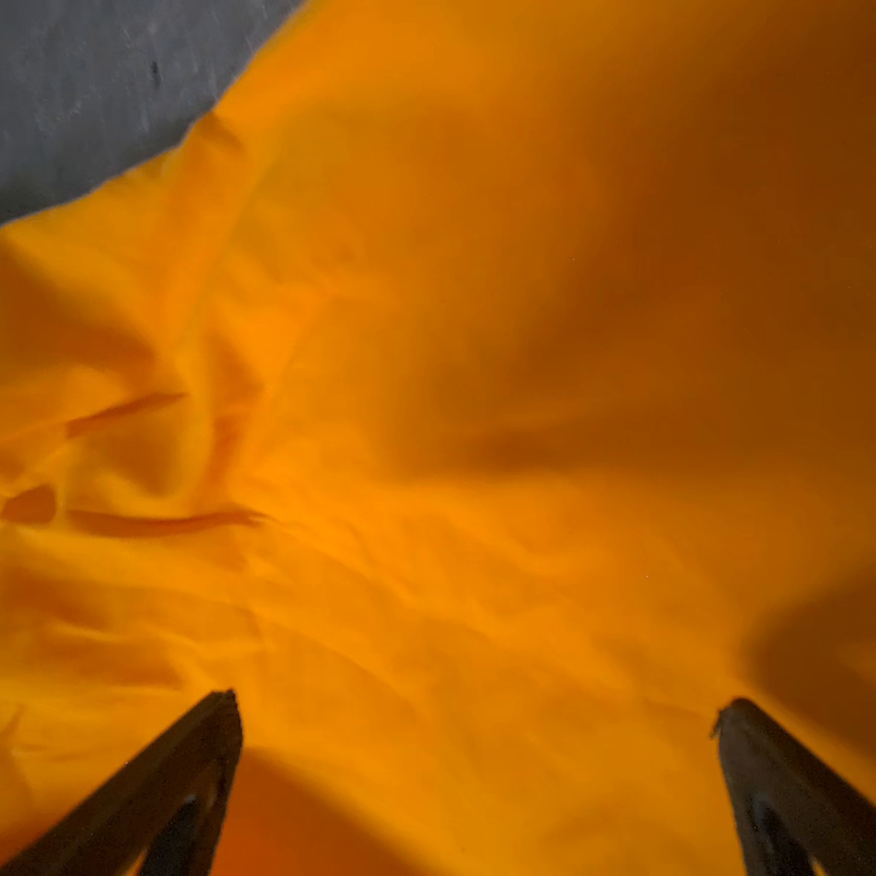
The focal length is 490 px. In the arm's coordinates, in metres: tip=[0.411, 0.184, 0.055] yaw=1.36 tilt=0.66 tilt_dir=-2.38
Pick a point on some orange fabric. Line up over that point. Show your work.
Orange fabric: at (390, 336)
Spot straight below the gripper: (545, 644)
Gap right in the image ≈ -0.036 m
Gap up in the image ≈ 0.070 m
Image right, in the arm's axes = (cos(yaw), sin(yaw)) = (cos(1.36), sin(1.36)) = (0.209, 0.978)
Image up, in the arm's axes = (-sin(yaw), cos(yaw)) = (-0.978, 0.209)
Move = gap right · image right + gap up · image up = -0.036 · (0.209, 0.978) + 0.070 · (-0.978, 0.209) = (-0.076, -0.021) m
New position = tip + move = (0.411, 0.184) + (-0.076, -0.021) = (0.335, 0.163) m
Length of the move = √((-0.076)² + (-0.021)²) = 0.079 m
Already lined up (within 0.02 m)? 0.079 ≥ 0.02, so no
